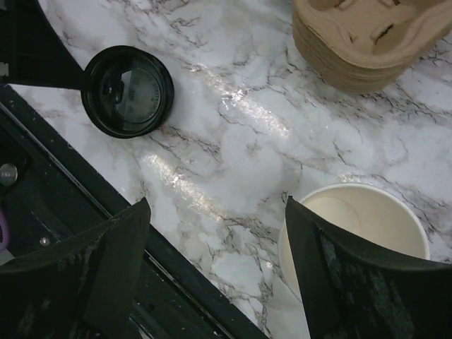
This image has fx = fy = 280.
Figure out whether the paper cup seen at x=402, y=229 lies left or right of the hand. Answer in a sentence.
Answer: To grasp the paper cup seen at x=402, y=229, the jaws have to slide right.
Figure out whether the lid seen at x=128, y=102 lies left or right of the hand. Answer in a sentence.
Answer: To grasp the lid seen at x=128, y=102, the jaws have to slide left.
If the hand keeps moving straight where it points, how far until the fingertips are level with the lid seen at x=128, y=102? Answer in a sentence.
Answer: In the pointing direction, the distance still to close between the jaws and the lid seen at x=128, y=102 is 17.6 centimetres.
